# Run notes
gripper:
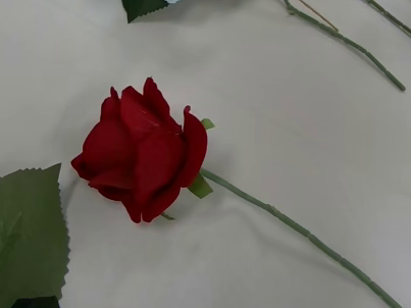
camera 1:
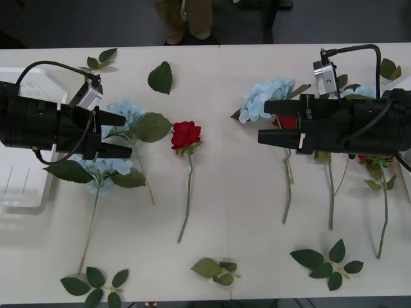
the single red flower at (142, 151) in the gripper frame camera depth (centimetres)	24
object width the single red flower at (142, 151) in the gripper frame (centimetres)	7
